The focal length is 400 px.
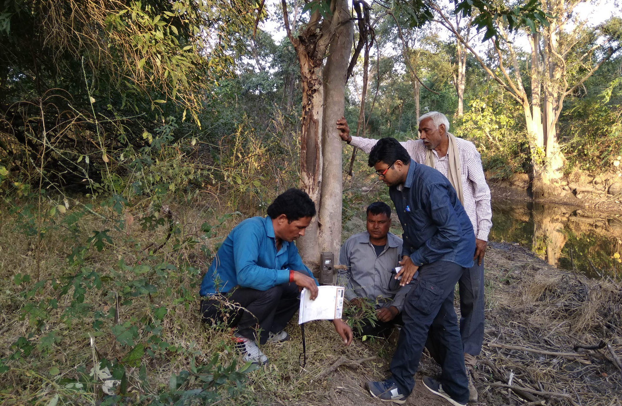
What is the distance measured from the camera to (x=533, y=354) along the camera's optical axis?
359 cm

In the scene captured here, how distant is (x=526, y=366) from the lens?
3332mm

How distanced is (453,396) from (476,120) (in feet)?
50.6

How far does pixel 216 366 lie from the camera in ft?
6.74

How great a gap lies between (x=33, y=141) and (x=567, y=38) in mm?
15637

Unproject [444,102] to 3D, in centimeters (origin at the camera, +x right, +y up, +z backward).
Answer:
(963, 722, -2873)

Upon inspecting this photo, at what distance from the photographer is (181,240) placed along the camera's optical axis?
2803 millimetres

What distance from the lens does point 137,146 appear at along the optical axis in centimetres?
643

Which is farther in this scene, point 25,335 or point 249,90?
point 249,90

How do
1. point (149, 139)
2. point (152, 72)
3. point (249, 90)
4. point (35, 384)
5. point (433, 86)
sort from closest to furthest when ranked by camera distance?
point (35, 384)
point (149, 139)
point (152, 72)
point (249, 90)
point (433, 86)

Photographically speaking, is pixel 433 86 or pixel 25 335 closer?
pixel 25 335

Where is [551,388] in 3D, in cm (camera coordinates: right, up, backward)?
(186, -144, -308)

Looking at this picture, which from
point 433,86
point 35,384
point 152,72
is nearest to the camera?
point 35,384

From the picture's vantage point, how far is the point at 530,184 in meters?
15.0

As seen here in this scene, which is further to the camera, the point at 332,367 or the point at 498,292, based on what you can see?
the point at 498,292

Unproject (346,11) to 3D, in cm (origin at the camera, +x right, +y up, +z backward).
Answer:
(28, 150, -312)

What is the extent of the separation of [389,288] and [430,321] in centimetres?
73

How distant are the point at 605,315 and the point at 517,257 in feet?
10.6

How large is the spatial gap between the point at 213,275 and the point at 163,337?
1.54 ft

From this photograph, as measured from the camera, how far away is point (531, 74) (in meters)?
14.7

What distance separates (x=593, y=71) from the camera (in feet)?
43.7

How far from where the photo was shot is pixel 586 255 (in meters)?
7.74

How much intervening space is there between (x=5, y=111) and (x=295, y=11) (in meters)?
12.3
